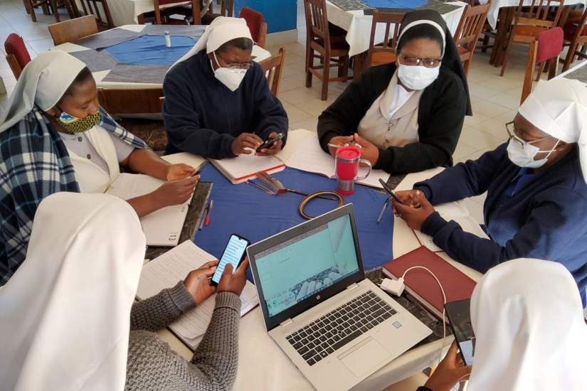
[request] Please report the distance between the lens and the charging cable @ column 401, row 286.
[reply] 149.5 cm.
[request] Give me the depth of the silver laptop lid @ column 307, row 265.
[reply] 143.0 cm.
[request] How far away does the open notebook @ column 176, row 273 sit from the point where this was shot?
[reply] 154.1 cm.
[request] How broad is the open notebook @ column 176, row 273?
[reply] 29.1 cm.
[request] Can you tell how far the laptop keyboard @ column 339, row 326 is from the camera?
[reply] 141.1 cm.
